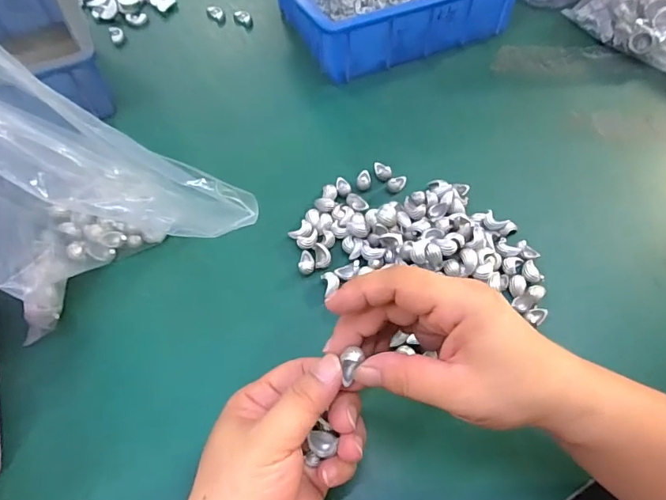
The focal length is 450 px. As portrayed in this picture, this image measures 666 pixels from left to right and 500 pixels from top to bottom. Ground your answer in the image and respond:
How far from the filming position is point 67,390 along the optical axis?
32.6 centimetres

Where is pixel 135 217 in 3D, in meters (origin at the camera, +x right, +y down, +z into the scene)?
(-0.102, -0.017, 0.245)

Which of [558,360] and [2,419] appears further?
[2,419]

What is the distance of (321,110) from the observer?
45.8 cm

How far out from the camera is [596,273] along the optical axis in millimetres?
372

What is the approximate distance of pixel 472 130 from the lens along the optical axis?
1.433 ft

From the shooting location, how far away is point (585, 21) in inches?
19.67

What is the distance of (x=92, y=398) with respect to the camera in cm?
32.4

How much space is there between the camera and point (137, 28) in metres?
0.524

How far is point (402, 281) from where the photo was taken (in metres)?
0.218

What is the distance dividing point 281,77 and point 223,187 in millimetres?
281

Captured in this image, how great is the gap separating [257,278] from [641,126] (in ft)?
1.297

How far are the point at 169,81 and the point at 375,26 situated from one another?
220mm

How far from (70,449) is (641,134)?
53.9 centimetres

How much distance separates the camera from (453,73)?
469mm

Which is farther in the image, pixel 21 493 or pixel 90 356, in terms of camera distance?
pixel 90 356

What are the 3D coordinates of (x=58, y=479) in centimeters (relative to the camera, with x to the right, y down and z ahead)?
(-16.9, 14.2, 29.5)

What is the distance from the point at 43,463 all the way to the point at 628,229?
475 mm

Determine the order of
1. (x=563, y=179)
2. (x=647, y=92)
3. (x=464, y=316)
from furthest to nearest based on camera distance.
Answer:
(x=647, y=92) → (x=563, y=179) → (x=464, y=316)

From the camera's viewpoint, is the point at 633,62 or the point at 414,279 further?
the point at 633,62

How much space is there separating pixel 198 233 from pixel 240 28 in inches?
14.48

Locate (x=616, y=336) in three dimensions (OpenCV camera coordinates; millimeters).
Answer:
(224, 68, 343)

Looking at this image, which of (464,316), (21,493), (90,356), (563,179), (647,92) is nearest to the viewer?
(464,316)
